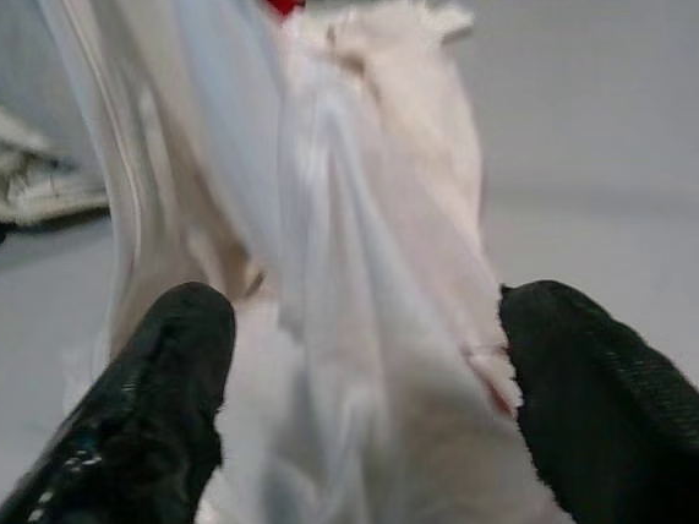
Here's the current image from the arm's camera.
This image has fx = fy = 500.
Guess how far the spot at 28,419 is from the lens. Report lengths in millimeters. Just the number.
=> 217
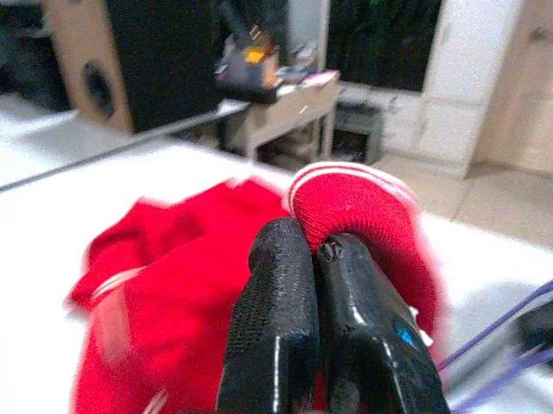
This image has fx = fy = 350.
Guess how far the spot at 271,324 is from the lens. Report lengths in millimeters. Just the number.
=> 57
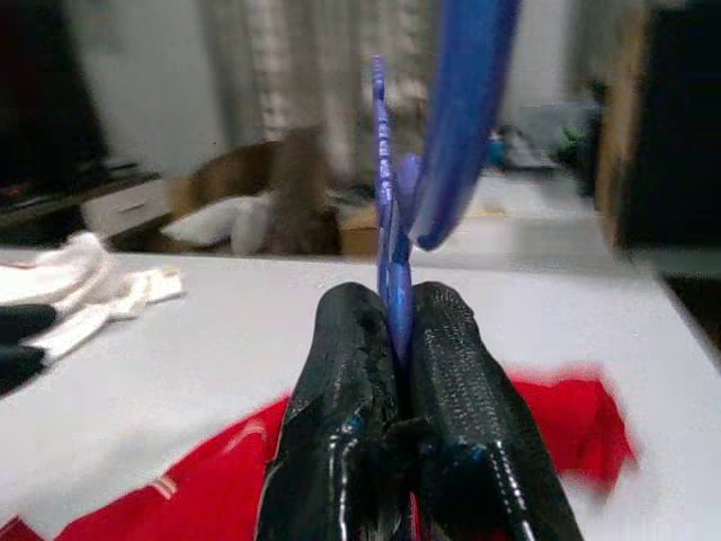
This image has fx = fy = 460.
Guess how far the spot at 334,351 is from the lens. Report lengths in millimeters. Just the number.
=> 70
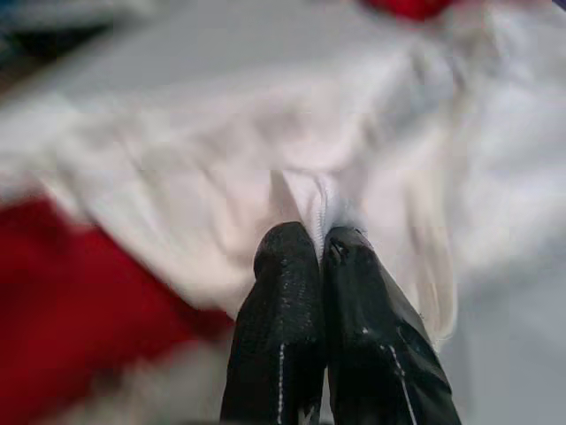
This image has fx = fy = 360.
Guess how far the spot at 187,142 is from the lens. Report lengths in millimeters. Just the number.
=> 264
